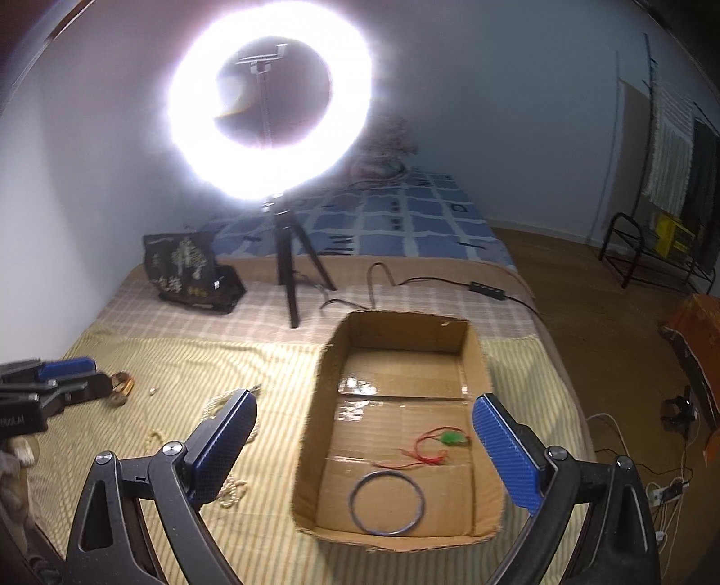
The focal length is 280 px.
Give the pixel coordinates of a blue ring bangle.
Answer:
(388, 503)

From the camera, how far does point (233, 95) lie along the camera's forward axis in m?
0.25

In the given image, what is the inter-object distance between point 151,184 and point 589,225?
241.0 cm

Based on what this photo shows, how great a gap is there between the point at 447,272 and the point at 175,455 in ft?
1.79

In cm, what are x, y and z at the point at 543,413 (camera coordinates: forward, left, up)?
(28.1, -23.0, -12.8)

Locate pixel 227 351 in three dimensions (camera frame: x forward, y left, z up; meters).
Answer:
(0.383, 0.205, -0.058)

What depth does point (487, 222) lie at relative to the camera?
157.1 cm

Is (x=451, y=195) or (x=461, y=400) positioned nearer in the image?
(x=461, y=400)

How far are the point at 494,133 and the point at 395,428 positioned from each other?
1.64m

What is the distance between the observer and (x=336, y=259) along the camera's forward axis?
579mm

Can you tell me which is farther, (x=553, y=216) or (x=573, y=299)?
(x=553, y=216)

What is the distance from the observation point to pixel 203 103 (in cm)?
24.7

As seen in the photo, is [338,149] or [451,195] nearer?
[338,149]

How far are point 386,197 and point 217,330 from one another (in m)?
0.79

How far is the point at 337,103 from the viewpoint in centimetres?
26.1

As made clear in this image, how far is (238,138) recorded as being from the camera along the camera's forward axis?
0.975 feet

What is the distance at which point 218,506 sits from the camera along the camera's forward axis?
0.21 meters

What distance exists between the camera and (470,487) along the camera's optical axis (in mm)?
224

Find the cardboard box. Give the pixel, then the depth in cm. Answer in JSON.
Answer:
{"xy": [476, 355], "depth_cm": 30.4}
